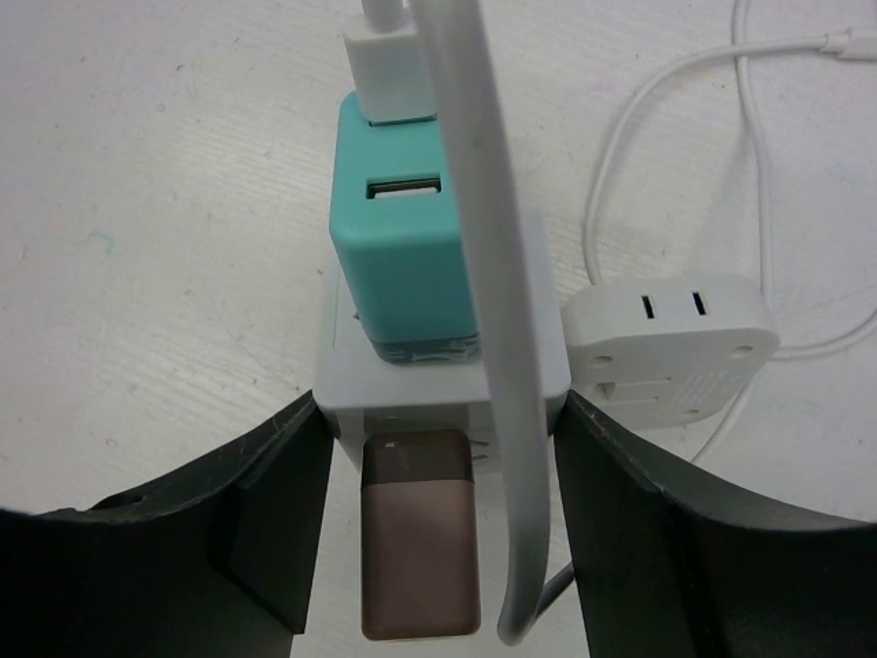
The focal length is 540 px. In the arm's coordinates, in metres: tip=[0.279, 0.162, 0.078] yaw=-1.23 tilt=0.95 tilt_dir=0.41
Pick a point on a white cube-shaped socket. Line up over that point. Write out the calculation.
White cube-shaped socket: at (411, 391)
Going straight down, the gripper lands at: (444, 402)
Offset right in the image ≈ -0.006 m
Offset up in the image ≈ 0.004 m
Image right, in the arm's axes = (cos(yaw), sin(yaw)) = (cos(-1.23), sin(-1.23)) = (0.334, -0.942)
Image up, in the arm's axes = (-sin(yaw), cos(yaw)) = (0.942, 0.334)
Move = offset right × image right + offset up × image up = -0.006 × (0.334, -0.942) + 0.004 × (0.942, 0.334) = (0.002, 0.007) m
Target = tip + move = (0.279, 0.162) + (0.002, 0.007) = (0.281, 0.169) m
Distance to move = √(0.002² + 0.007²) = 0.007 m
Lined up before the move (within 0.02 m)? 0.007 < 0.02, so yes
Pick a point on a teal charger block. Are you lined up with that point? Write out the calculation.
Teal charger block: at (404, 261)
Going straight down, the gripper lands at: (444, 402)
Offset right in the image ≈ -0.004 m
Offset up in the image ≈ 0.030 m
Image right, in the arm's axes = (cos(yaw), sin(yaw)) = (cos(-1.23), sin(-1.23)) = (0.334, -0.942)
Image up, in the arm's axes = (-sin(yaw), cos(yaw)) = (0.942, 0.334)
Move = offset right × image right + offset up × image up = -0.004 × (0.334, -0.942) + 0.030 × (0.942, 0.334) = (0.027, 0.014) m
Target = tip + move = (0.279, 0.162) + (0.027, 0.014) = (0.306, 0.176) m
Distance to move = √(0.027² + 0.014²) = 0.030 m
Lined up (within 0.02 m)? 0.030 ≥ 0.02, so no
